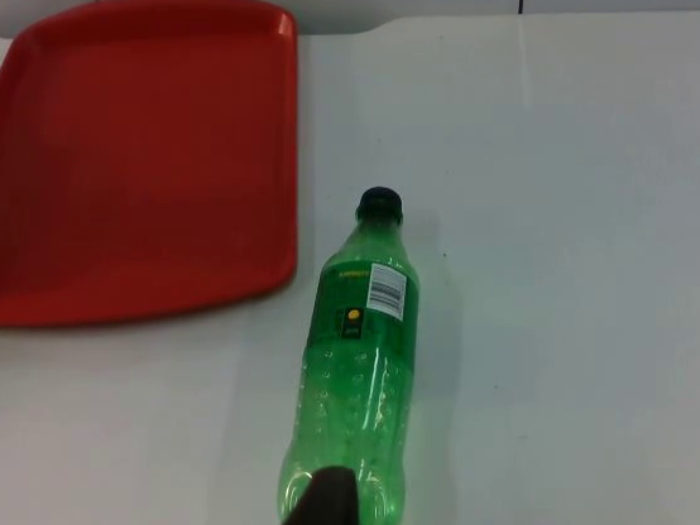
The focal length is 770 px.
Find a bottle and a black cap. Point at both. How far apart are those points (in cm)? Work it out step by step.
Bottle: at (360, 348), depth: about 40.9 cm
Black cap: at (380, 201), depth: about 50.8 cm
Offset across the image: about 9.3 cm
Depth offset = 50.8 - 40.9 = 9.9 cm
Distance = sqrt(offset across the image^2 + depth offset^2) = sqrt(9.3^2 + 9.9^2) = 13.6 cm
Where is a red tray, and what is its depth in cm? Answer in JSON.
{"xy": [144, 109], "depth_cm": 64.4}
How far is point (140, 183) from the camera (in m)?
0.585
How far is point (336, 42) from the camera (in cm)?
70.3
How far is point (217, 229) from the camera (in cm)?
55.1
